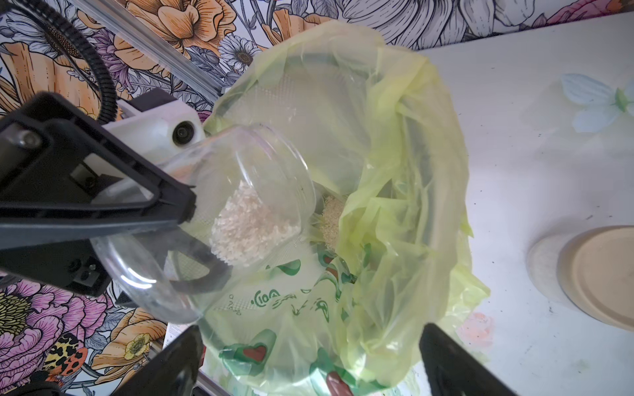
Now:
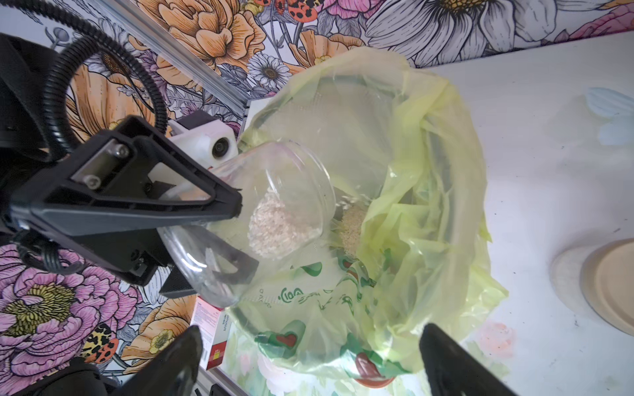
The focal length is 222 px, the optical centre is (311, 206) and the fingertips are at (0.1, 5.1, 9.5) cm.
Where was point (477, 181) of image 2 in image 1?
[458, 172]
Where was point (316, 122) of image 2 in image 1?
[286, 108]
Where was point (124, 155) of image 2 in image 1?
[35, 144]
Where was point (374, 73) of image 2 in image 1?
[346, 50]
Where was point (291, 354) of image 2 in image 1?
[258, 371]
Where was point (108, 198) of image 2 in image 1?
[4, 204]
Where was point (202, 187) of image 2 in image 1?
[145, 184]
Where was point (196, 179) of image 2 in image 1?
[136, 174]
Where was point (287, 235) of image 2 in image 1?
[255, 240]
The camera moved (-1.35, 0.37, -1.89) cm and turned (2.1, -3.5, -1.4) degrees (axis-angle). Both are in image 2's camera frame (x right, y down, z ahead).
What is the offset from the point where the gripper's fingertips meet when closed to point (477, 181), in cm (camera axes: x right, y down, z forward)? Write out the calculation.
Same point in image 1: (458, 172)
Lens distortion: small
Without the rotation = (458, 172) rotated by (-2.1, 3.5, 1.4) degrees = (478, 183)
Disparity in y = 183 - 181 = 2 px, too small to triangulate
Estimated depth: about 13.8 cm
Right of the camera = (x - centre x) * depth / focal length = (477 - 311) * 13.8 / 222 = 10.3 cm
Down from the camera = (y - centre y) * depth / focal length = (181 - 206) * 13.8 / 222 = -1.6 cm
Offset = (right, down, depth) - fingertips = (10.3, -1.6, 13.8) - (0.1, 5.1, 9.5) = (10.2, -6.7, 4.3) cm
Is that point where the fingertips would close? no
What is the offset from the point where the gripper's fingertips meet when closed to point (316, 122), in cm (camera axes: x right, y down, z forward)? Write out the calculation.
Same point in image 1: (286, 108)
Lens distortion: small
Without the rotation = (286, 108) rotated by (-2.1, 3.5, 1.4) degrees = (302, 118)
Disparity in x = 302 - 316 = -14 px
Pixels from centre = 302 - 311 = -9 px
Depth = (focal length * move right - pixels from centre * move ahead) / disparity = (222 * (-1.35) - (-9) * (-1.89)) / (-14) = (-299.7 - 17.01) / (-14) = -316.71 / (-14) = 22.6 cm
Right of the camera: about 0.5 cm
Down from the camera: about -8.0 cm
Offset = (right, down, depth) - fingertips = (0.5, -8.0, 22.6) - (0.1, 5.1, 9.5) = (0.4, -13.1, 13.1) cm
Is that point where the fingertips would close? no
